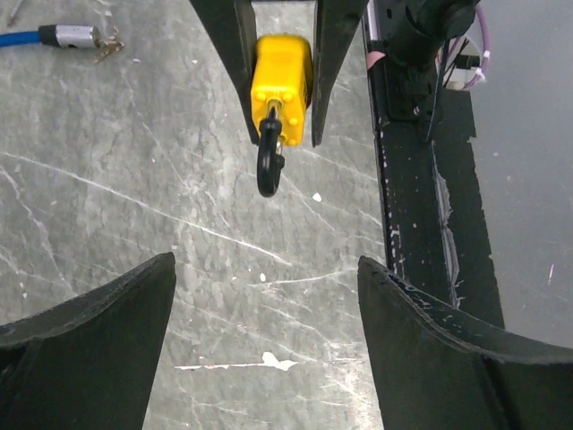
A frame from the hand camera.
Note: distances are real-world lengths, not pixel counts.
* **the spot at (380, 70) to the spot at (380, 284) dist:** 0.432 meters.
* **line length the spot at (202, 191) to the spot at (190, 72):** 0.150 meters.
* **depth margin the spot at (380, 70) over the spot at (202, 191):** 0.070 meters.
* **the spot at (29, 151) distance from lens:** 0.402 meters.
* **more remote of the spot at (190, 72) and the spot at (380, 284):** The spot at (190, 72).
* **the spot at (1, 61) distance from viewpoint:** 0.426 meters.
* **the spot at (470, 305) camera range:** 0.414 meters.
